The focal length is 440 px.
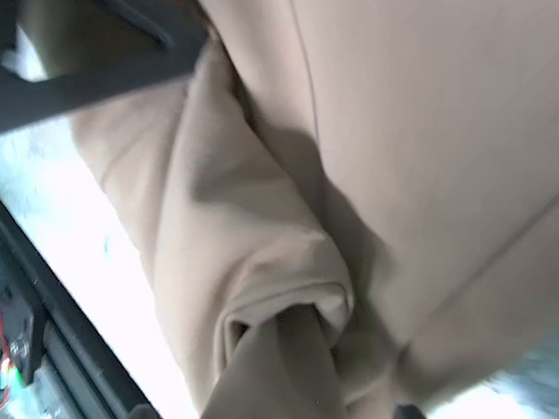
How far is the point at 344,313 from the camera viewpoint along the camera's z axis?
0.380ft

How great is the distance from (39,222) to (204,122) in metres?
0.20

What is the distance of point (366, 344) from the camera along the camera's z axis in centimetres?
12.6

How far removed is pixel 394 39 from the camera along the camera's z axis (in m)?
0.11

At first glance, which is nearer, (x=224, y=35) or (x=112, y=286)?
(x=224, y=35)

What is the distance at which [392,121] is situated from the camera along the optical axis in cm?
11.2

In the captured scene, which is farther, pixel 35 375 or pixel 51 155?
pixel 35 375

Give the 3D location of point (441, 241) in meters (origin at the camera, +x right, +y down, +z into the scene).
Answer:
(0.040, 0.007, 0.111)

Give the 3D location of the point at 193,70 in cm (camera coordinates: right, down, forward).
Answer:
(-2.8, -4.3, 14.1)

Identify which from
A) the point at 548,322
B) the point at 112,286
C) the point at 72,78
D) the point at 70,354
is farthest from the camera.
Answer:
the point at 70,354

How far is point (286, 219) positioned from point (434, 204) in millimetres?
37

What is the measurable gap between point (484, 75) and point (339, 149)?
0.04m

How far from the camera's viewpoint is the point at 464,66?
0.326ft

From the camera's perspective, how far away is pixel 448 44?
0.10m

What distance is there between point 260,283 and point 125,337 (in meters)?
0.14

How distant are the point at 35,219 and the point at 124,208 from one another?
166 mm

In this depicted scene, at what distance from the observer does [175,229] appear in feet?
0.41

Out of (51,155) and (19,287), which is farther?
(19,287)

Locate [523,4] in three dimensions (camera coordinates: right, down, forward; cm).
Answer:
(5.0, -4.0, 9.0)

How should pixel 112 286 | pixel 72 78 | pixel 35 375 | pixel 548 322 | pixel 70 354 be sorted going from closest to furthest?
pixel 548 322 → pixel 72 78 → pixel 112 286 → pixel 70 354 → pixel 35 375

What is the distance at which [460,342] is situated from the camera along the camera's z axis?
114mm

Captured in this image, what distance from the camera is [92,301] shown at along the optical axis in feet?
0.79

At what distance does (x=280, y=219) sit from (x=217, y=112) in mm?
39
